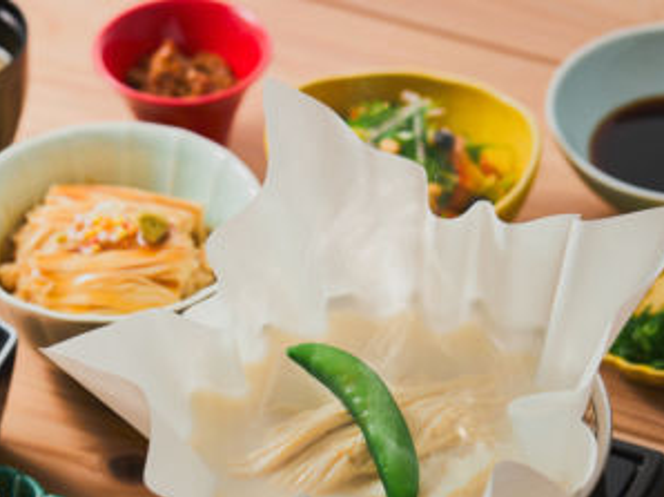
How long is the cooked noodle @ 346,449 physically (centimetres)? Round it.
approximately 10 cm
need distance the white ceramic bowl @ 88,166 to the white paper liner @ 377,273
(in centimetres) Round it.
approximately 24 cm
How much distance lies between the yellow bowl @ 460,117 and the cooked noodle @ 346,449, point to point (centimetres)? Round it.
approximately 34 cm
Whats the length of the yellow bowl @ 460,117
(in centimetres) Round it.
approximately 12 cm
